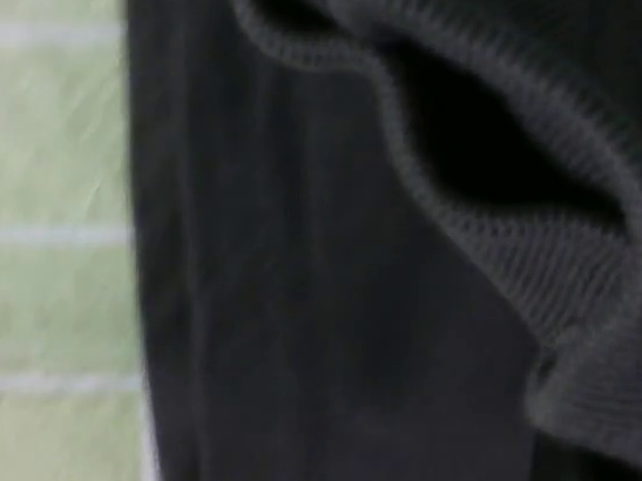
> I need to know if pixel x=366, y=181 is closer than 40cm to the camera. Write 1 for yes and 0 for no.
1
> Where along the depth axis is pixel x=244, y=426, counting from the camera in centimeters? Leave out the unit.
21.3
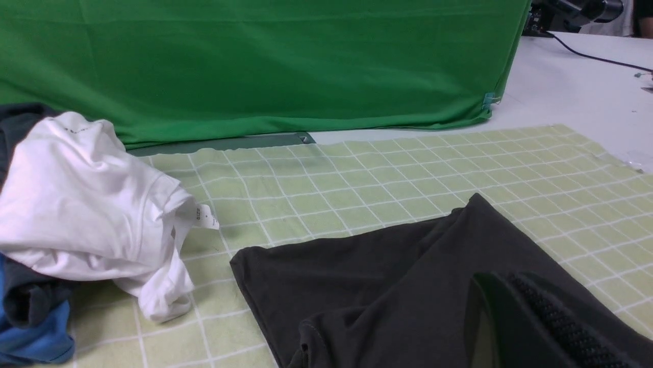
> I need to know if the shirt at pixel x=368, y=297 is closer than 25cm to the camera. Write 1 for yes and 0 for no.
0
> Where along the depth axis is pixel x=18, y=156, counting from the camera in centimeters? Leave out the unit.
34.7
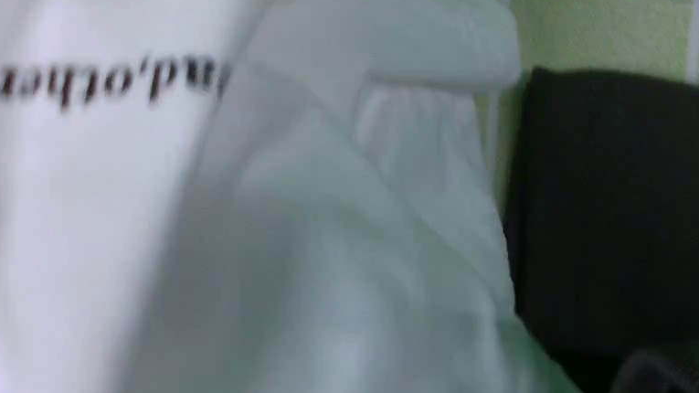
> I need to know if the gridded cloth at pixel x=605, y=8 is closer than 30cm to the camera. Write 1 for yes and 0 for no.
1
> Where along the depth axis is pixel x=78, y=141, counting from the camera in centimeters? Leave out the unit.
8.7
